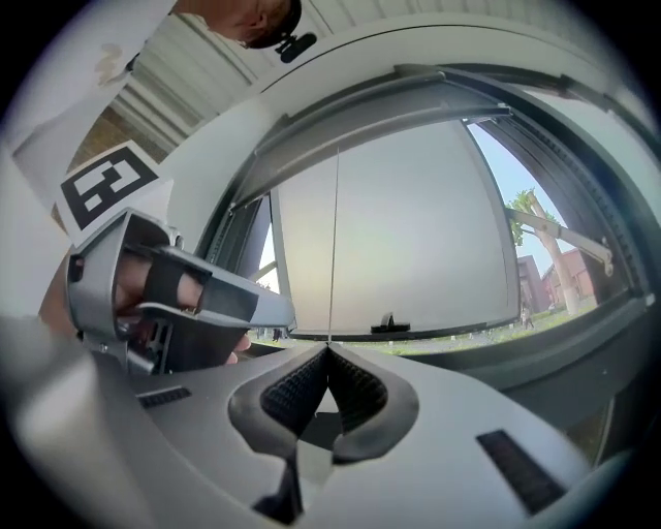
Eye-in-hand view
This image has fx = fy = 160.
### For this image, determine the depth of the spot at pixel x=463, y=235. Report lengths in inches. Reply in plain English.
Along the camera's viewing axis, the spot at pixel x=463, y=235 is 14.0 in out.

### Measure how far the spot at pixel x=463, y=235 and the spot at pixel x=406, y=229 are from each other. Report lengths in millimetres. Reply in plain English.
The estimated distance from the spot at pixel x=406, y=229 to the spot at pixel x=463, y=235 is 165 mm.

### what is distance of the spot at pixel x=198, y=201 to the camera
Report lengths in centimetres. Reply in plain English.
Looking through the camera, the spot at pixel x=198, y=201 is about 39.8 cm away.

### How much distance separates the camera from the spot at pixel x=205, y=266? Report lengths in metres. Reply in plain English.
The spot at pixel x=205, y=266 has a depth from the camera of 0.071 m.

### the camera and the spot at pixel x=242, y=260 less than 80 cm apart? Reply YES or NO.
YES

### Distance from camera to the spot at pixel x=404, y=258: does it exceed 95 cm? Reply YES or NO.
NO

